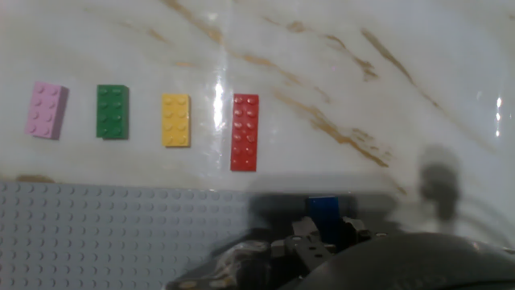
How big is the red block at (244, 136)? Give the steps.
Real size ≈ 4.8 cm
Edges: (243, 171), (246, 94)
Apparent size = √((246 - 243)² + (171 - 94)²) = 77 px
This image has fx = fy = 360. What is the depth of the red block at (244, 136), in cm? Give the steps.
Depth = focal length · real size / apparent size = 360 · 4.8 / 77 = 22.4 cm
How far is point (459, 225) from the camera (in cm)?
24.1
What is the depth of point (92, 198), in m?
0.23
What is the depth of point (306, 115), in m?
0.24
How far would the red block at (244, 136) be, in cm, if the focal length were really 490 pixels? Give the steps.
Depth = focal length · real size / apparent size = 490 · 4.8 / 77 = 30.5 cm
